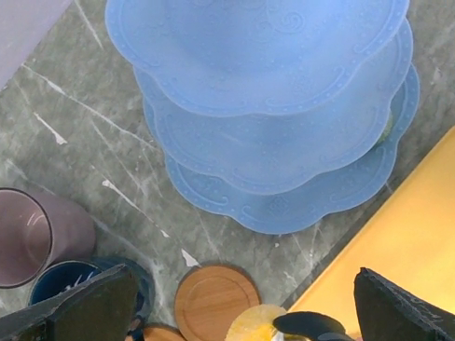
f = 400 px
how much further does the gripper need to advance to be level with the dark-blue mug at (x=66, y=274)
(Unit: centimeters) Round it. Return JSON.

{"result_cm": 11}

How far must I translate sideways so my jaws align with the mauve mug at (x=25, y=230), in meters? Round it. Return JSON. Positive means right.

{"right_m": -0.24}

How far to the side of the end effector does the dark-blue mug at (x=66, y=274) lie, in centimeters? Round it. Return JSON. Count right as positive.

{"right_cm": -17}

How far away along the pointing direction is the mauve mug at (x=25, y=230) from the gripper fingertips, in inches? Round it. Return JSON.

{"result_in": 7}

